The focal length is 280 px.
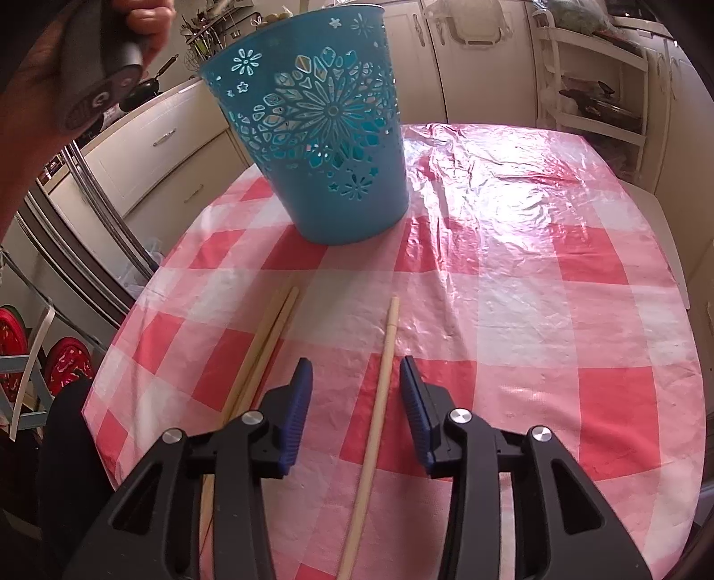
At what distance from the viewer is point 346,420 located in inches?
4.73

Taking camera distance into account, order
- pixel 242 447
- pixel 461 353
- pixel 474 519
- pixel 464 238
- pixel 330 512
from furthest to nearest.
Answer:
pixel 464 238, pixel 461 353, pixel 330 512, pixel 242 447, pixel 474 519

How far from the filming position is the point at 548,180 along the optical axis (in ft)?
0.62

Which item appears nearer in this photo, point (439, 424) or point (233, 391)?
point (439, 424)

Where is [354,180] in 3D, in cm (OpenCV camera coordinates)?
(-0.1, -7.4, 16.1)

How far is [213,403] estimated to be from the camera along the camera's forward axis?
5.65 inches

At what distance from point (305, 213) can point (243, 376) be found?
116 millimetres

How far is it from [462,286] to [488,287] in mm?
15

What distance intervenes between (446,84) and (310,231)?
38.94 inches

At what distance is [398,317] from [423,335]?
18mm

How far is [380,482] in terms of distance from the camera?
9.7 cm

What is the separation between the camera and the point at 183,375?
0.537 ft

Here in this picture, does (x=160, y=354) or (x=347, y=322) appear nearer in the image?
(x=347, y=322)

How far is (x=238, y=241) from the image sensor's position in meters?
0.25

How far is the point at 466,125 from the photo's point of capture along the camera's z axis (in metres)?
0.29

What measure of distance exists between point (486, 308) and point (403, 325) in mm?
47

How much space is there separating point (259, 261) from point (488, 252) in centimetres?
17.7

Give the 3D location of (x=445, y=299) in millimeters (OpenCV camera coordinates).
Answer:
(49, 0, 148)

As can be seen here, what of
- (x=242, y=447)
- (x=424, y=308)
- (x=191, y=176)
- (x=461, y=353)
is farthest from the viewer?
(x=191, y=176)

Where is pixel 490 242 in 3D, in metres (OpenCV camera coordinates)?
(0.088, -0.037, 0.164)

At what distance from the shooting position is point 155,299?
237mm

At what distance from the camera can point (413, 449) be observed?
0.340ft

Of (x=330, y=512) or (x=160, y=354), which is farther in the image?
(x=160, y=354)
